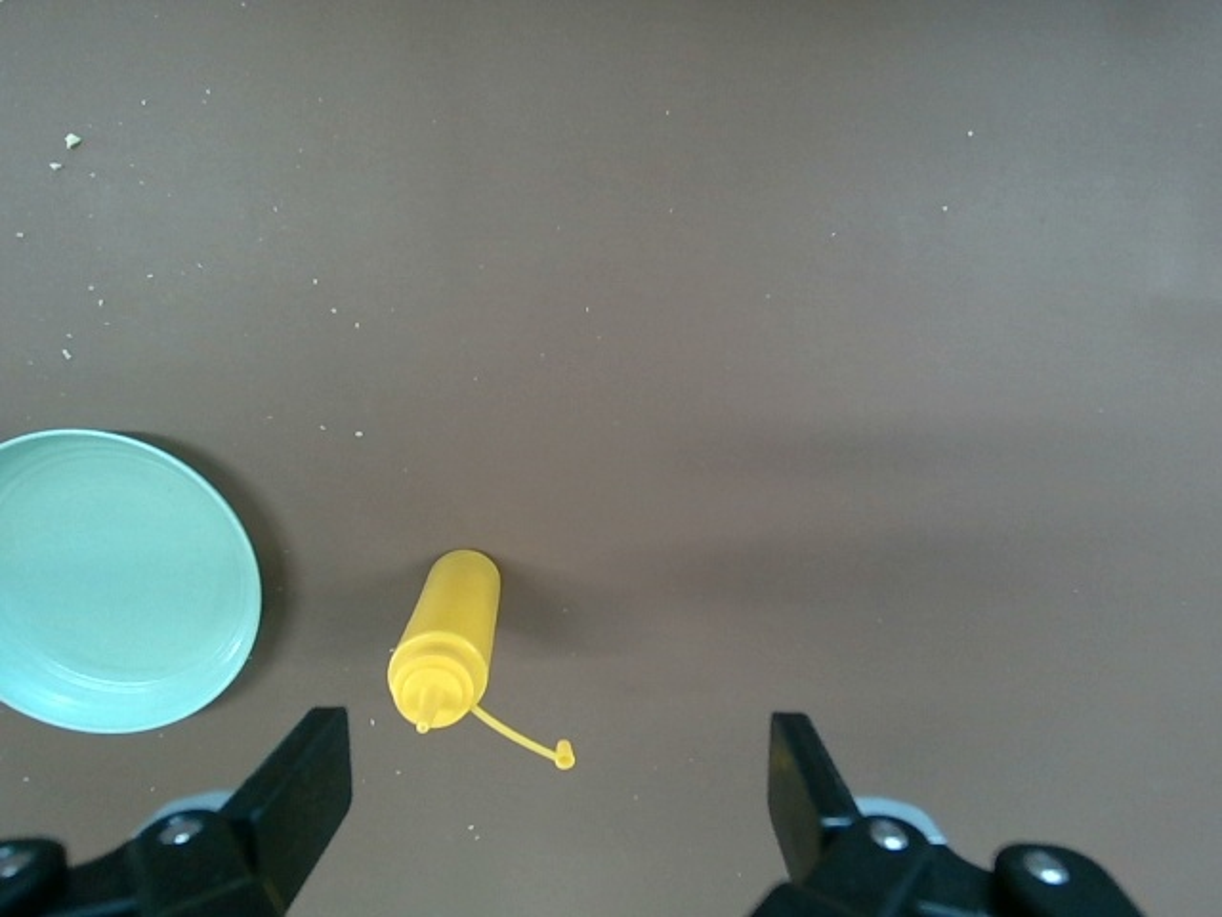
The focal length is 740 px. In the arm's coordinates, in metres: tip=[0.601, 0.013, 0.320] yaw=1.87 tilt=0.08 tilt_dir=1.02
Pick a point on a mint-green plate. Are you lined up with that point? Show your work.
Mint-green plate: at (128, 572)
Spot straight below the gripper: (567, 467)
Error right in the picture: about -0.283 m
Error up in the picture: about -0.061 m
Picture right, in the arm's axes = (cos(yaw), sin(yaw)) = (cos(1.87), sin(1.87)) = (-0.295, 0.956)
Picture up, in the arm's axes = (-sin(yaw), cos(yaw)) = (-0.956, -0.295)
Move = error right * picture right + error up * picture up = -0.283 * (-0.295, 0.956) + (-0.061) * (-0.956, -0.295) = (0.142, -0.253) m
New position = tip + move = (0.601, 0.013) + (0.142, -0.253) = (0.743, -0.240) m
Distance to move = sqrt(0.142^2 + (-0.253)^2) = 0.290 m
Lined up (within 0.02 m)? 0.290 >= 0.02, so no
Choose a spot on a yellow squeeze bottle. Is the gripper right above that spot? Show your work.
Yellow squeeze bottle: at (443, 654)
Spot straight below the gripper: (567, 467)
Error right in the picture: about -0.059 m
Error up in the picture: about -0.063 m
Picture right, in the arm's axes = (cos(yaw), sin(yaw)) = (cos(1.87), sin(1.87)) = (-0.295, 0.956)
Picture up, in the arm's axes = (-sin(yaw), cos(yaw)) = (-0.956, -0.295)
Move = error right * picture right + error up * picture up = -0.059 * (-0.295, 0.956) + (-0.063) * (-0.956, -0.295) = (0.078, -0.038) m
New position = tip + move = (0.601, 0.013) + (0.078, -0.038) = (0.679, -0.025) m
Distance to move = sqrt(0.078^2 + (-0.038)^2) = 0.087 m
Lined up (within 0.02 m)? 0.087 >= 0.02, so no
